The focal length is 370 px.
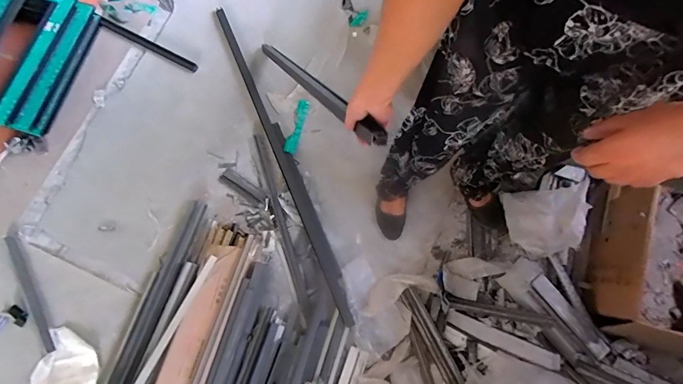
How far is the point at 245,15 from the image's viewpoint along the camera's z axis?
143.2cm

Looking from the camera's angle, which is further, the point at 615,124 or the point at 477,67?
the point at 477,67

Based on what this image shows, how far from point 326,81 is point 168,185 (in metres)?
0.68

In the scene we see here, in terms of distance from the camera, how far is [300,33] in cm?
144.1

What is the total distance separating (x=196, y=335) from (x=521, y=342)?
37.16 inches

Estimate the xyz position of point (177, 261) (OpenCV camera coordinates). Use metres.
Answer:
(-0.529, 0.225, 1.179)

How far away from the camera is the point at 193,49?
1.41m

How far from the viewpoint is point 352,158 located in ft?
4.31

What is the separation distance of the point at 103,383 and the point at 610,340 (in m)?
1.47

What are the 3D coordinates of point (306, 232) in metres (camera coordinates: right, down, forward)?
(-0.119, 0.135, 1.231)

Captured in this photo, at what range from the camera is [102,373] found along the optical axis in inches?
43.07

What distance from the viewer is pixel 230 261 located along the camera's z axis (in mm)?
1144

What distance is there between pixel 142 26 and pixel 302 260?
3.637 feet

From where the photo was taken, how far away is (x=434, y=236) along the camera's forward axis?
49.44 inches

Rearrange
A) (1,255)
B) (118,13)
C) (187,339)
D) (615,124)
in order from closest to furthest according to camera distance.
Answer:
(615,124) → (187,339) → (1,255) → (118,13)

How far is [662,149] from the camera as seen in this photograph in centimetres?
39.7

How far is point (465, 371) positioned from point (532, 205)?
1.753 feet

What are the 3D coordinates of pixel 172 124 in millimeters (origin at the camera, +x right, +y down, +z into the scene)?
(-624, -250, 1347)

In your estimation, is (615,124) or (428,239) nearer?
(615,124)

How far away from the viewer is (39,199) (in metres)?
1.23

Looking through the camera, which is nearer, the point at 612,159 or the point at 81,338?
the point at 612,159

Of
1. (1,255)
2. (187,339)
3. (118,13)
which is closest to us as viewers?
(187,339)

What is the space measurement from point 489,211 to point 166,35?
1.36 meters
